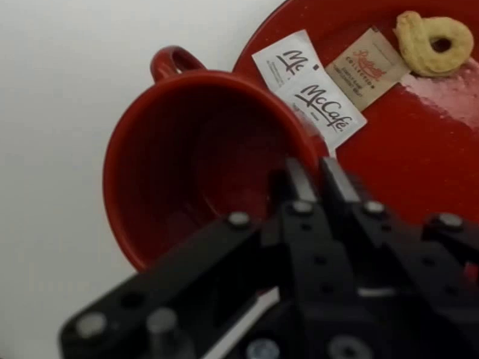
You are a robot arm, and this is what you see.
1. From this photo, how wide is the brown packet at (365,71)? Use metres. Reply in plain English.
The span of the brown packet at (365,71) from edge to edge is 0.046 m.
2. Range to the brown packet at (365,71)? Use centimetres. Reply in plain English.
In camera coordinates, the brown packet at (365,71) has a depth of 32.1 cm.
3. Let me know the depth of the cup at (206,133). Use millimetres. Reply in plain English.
Along the camera's viewing axis, the cup at (206,133) is 245 mm out.
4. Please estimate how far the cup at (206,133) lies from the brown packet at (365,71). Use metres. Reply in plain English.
The actual distance between the cup at (206,133) and the brown packet at (365,71) is close to 0.142 m.
